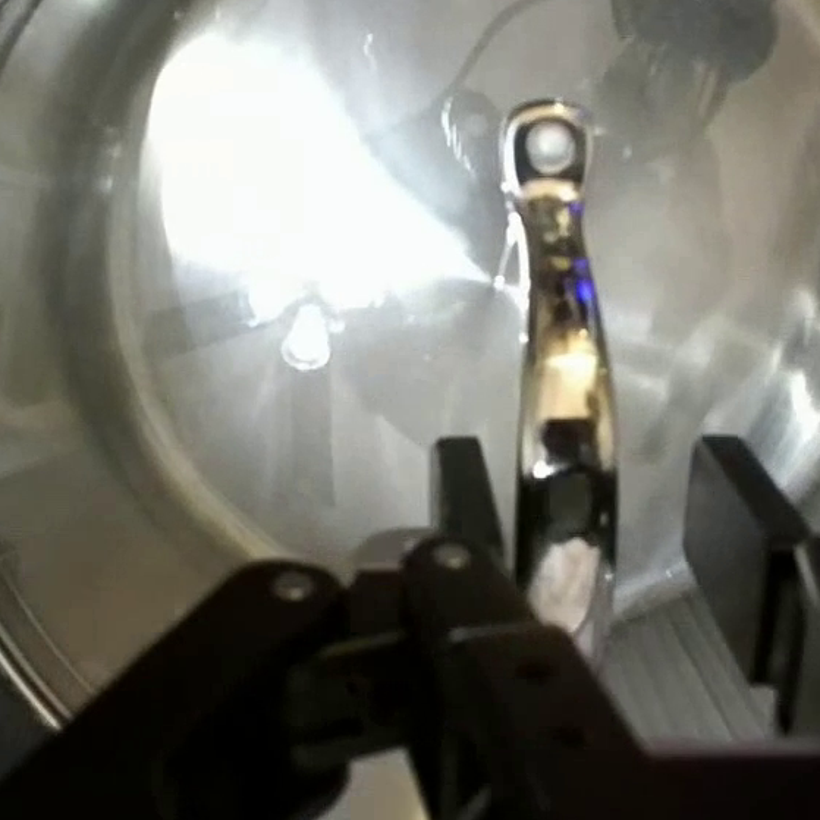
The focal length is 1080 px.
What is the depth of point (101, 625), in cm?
25.8
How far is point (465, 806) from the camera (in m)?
0.102
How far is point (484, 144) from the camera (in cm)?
29.2
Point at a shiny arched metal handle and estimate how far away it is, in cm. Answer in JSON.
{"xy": [564, 443], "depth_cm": 14.5}
